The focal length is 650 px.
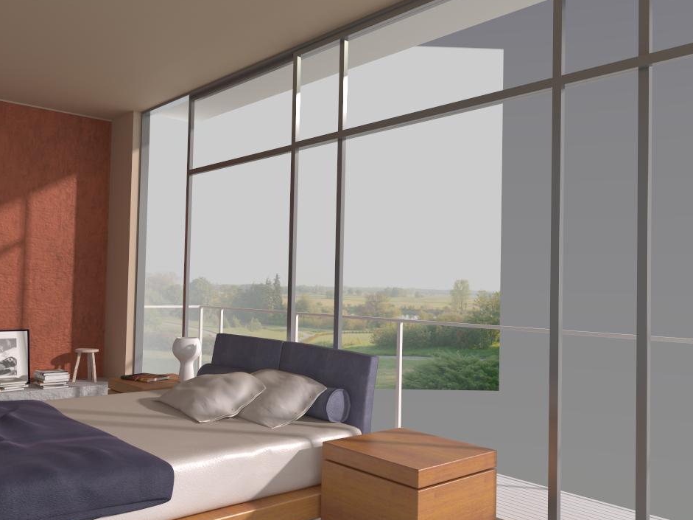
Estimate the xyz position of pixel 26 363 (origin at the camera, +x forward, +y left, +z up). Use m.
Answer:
(6.66, 3.28, -1.06)

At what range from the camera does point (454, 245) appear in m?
24.2

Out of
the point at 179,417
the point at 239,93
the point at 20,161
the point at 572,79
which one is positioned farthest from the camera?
the point at 20,161

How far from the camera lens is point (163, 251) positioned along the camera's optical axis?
2366 centimetres

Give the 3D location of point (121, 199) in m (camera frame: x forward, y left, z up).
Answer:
(7.09, 2.45, 0.66)

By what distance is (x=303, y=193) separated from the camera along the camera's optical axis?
78.7 feet

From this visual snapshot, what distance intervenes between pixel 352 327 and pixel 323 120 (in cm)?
769

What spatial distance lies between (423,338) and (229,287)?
7.35m

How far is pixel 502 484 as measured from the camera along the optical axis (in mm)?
4208

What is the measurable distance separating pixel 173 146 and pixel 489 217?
39.1ft

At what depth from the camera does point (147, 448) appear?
117 inches

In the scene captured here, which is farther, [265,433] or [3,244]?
[3,244]

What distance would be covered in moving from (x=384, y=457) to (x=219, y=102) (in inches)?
184

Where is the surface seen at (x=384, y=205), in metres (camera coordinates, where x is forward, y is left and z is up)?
(24.11, -1.41, 2.01)

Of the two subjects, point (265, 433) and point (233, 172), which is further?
point (233, 172)

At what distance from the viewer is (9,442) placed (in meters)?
2.80

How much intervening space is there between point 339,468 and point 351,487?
0.37ft

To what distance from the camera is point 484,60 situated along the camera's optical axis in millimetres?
24524

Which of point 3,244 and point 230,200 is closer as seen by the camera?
point 3,244

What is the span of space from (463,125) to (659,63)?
22.0 m

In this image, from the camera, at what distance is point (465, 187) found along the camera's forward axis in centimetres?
2428

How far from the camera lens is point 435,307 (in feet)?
78.9

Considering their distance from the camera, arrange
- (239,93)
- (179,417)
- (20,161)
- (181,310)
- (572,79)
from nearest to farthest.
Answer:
1. (572,79)
2. (179,417)
3. (239,93)
4. (20,161)
5. (181,310)
